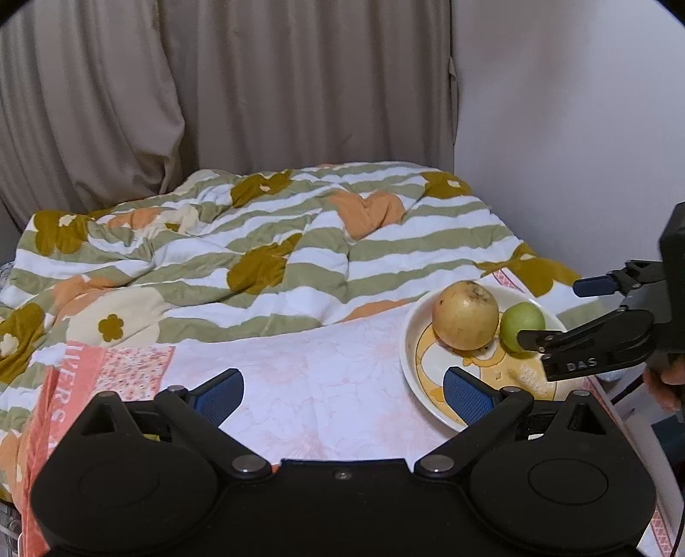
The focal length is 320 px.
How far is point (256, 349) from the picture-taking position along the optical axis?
0.353 m

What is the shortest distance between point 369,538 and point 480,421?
0.050 meters

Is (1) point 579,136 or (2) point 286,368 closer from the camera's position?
(2) point 286,368

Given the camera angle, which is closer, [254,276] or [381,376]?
[381,376]

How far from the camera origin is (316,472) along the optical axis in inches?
2.37

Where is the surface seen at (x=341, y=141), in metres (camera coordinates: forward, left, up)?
(1.263, 0.004, 0.679)

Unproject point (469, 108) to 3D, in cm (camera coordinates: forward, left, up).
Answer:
(102.6, -49.6, 74.8)

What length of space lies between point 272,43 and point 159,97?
1.516 feet

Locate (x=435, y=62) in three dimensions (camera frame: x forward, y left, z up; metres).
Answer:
(1.012, -0.380, 0.972)

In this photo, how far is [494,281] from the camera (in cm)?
41.8

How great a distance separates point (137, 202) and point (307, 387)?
1.160 metres

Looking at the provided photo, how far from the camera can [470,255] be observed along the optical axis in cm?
74.5

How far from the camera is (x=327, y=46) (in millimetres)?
943

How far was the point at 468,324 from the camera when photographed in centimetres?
29.2

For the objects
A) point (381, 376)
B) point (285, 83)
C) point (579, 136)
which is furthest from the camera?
point (285, 83)

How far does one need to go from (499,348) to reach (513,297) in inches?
2.69

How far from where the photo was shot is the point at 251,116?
3.622 ft

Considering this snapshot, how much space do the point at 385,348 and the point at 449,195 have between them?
799 mm

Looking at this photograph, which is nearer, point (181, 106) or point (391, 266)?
point (391, 266)

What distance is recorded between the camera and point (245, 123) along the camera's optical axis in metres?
1.122

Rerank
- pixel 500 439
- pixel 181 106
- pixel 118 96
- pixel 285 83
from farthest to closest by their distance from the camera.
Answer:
pixel 285 83 > pixel 181 106 > pixel 118 96 > pixel 500 439

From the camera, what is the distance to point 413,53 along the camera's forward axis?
3.313 feet

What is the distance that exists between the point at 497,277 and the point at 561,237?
1.918 ft
